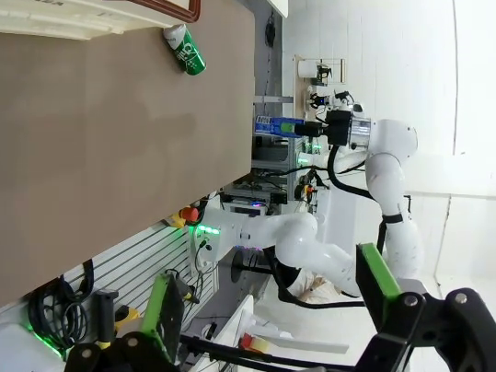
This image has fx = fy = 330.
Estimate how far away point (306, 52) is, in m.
4.28
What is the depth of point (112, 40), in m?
0.51
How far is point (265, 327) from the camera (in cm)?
126.9
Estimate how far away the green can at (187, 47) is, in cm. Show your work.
True size ≈ 5.0 cm
Edges: (174, 54), (195, 44)
Apparent size = √((195 − 174)² + (54 − 44)²) = 23 px
Depth = focal length × true size / apparent size = 330 × 5.0 / 23 = 71.7 cm
